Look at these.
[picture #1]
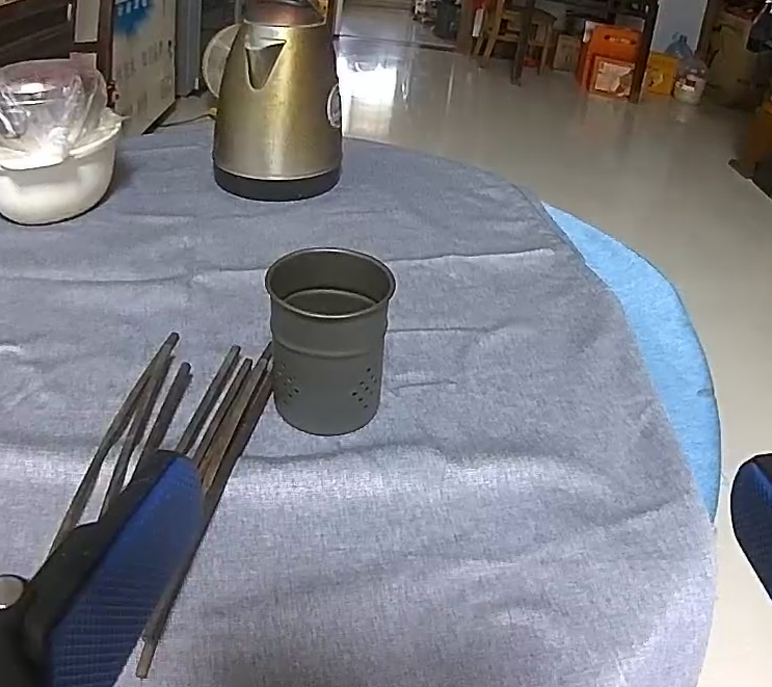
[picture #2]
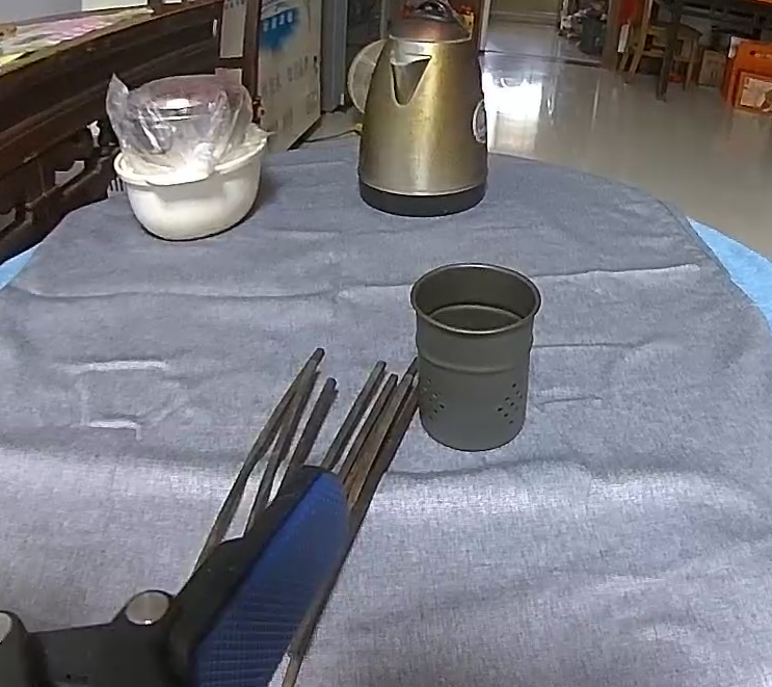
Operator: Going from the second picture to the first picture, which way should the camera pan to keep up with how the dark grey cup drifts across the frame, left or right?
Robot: left
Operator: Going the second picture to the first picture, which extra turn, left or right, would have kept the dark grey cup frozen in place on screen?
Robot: left
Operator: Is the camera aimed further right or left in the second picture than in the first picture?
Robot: left
